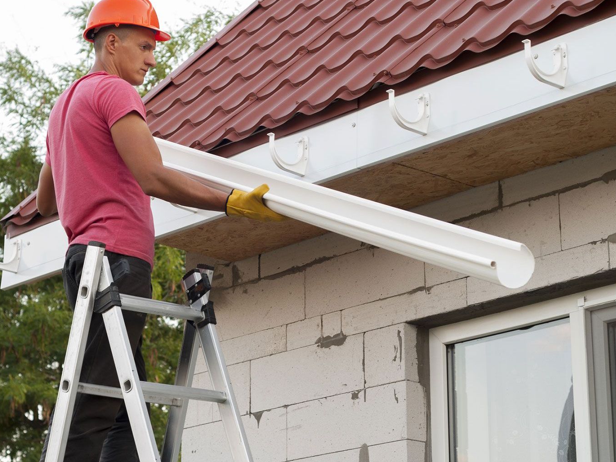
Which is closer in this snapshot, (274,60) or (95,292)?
(95,292)

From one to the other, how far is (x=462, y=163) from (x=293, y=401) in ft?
4.66

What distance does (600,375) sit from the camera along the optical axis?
394 centimetres

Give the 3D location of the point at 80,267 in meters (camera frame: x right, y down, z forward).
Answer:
(-0.73, 0.12, 3.30)

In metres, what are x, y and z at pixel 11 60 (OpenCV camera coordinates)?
(-4.85, -2.79, 16.73)

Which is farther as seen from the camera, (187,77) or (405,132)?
(187,77)

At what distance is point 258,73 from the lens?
5.08 meters

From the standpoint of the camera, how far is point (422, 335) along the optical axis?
4517 mm

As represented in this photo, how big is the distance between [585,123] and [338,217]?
126cm

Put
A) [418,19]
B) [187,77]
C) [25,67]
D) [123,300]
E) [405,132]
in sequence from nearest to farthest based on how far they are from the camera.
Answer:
[123,300] < [405,132] < [418,19] < [187,77] < [25,67]

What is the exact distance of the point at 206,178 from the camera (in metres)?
3.45

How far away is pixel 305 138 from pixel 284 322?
3.95ft

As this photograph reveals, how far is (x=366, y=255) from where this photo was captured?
4.67 meters

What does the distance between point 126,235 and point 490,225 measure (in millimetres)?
1653

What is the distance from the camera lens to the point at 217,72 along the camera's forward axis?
18.1ft

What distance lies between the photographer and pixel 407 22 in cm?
449

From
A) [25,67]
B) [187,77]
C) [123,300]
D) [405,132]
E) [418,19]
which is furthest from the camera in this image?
[25,67]

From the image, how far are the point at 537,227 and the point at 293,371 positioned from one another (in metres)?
1.36

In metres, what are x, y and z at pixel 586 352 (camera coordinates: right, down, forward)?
(1.07, 0.47, 3.97)

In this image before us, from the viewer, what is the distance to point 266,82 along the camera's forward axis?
4.86 m

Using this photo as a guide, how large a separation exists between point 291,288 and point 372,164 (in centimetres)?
128

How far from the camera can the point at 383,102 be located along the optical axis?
3823mm
